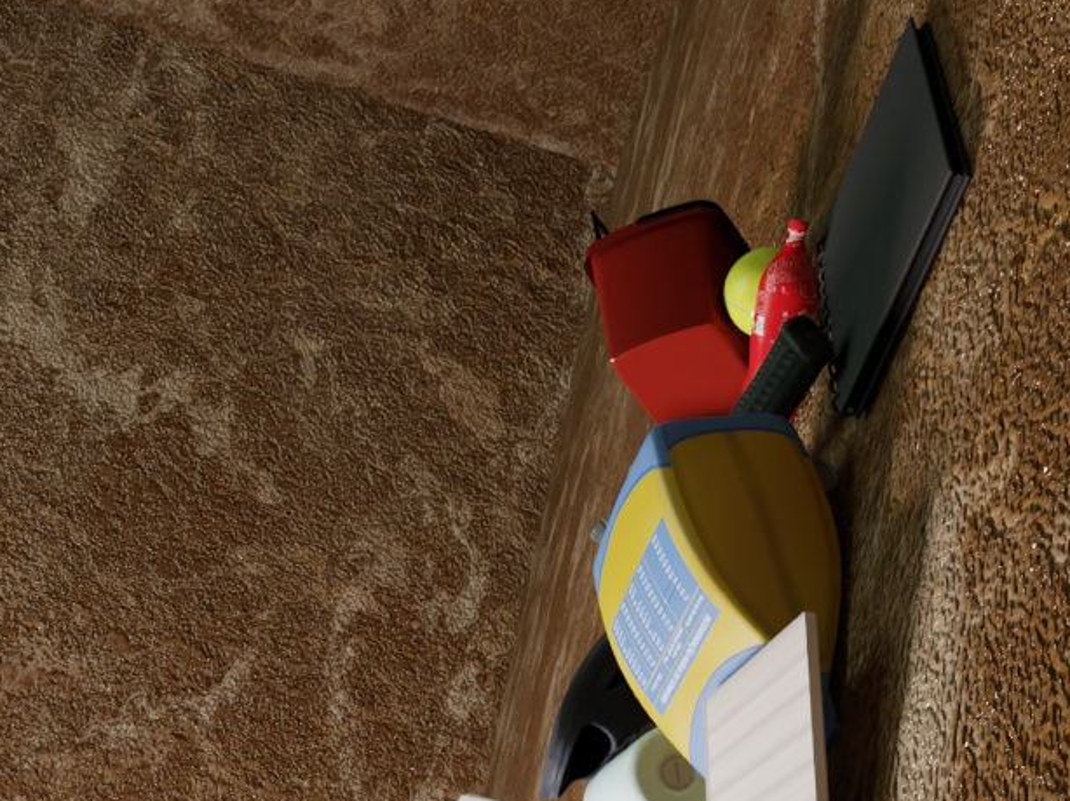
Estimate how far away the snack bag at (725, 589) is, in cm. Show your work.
Endpoints: (705, 416), (705, 775)
Actual size ≈ 20.8 cm
Apparent size = 775 - 416 = 359 px
Focal length ≈ 1600 px
Distance from the camera = focal length × actual size / apparent size = 1600 × 20.8 / 359 = 92.7 cm
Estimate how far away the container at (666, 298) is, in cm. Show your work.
Endpoints: (668, 208), (668, 421)
Actual size ≈ 16.6 cm
Apparent size = 421 - 208 = 213 px
Distance from the camera = focal length × actual size / apparent size = 1600 × 16.6 / 213 = 124.7 cm
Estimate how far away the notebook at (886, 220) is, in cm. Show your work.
Endpoints: (914, 24), (841, 413)
Actual size ≈ 24.1 cm
Apparent size = √((914 - 841)² + (413 - 24)²) = 396 px
Distance from the camera = focal length × actual size / apparent size = 1600 × 24.1 / 396 = 97.4 cm
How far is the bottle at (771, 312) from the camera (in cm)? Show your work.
Endpoints: (801, 219), (764, 411)
Actual size ≈ 13.4 cm
Apparent size = √((801 - 764)² + (411 - 219)²) = 196 px
Distance from the camera = focal length × actual size / apparent size = 1600 × 13.4 / 196 = 109.4 cm
